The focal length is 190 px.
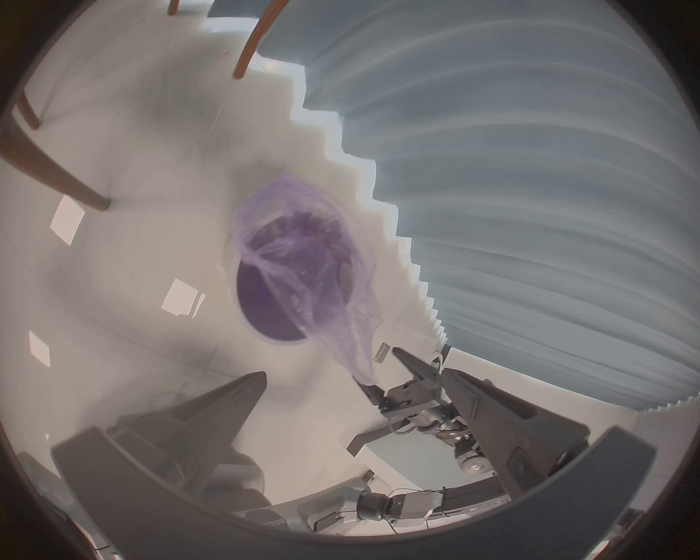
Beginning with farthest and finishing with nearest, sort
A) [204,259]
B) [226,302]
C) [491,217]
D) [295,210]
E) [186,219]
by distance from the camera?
[491,217], [226,302], [204,259], [186,219], [295,210]

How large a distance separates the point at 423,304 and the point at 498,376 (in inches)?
56.43

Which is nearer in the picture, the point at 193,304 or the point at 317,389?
the point at 193,304

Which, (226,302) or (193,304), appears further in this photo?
(226,302)

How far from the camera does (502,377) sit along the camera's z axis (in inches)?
60.07

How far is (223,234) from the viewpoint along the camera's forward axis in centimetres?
37.4

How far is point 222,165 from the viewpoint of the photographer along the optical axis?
1.077 feet

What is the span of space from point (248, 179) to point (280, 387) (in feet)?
2.089

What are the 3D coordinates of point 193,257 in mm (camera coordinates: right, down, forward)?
(-343, -49, 336)

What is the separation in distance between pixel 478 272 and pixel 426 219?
311mm

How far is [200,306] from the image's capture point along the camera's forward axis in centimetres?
36.5

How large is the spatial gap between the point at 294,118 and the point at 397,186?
36.5 centimetres

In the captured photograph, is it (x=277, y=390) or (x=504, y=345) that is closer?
(x=277, y=390)

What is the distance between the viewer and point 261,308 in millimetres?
266

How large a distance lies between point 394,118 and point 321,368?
0.836 metres

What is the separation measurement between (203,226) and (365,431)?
1.557 metres

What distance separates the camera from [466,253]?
27.14 inches

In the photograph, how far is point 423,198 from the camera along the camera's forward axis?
0.507 metres

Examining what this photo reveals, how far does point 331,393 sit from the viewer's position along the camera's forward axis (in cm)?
78.0

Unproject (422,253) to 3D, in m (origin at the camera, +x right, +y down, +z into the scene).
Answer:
(0.338, -0.127, 0.845)

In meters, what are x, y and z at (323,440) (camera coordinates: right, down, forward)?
(-0.148, 0.894, 0.840)

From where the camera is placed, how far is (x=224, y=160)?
32.7 cm

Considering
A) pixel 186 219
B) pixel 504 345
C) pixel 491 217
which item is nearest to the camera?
pixel 186 219
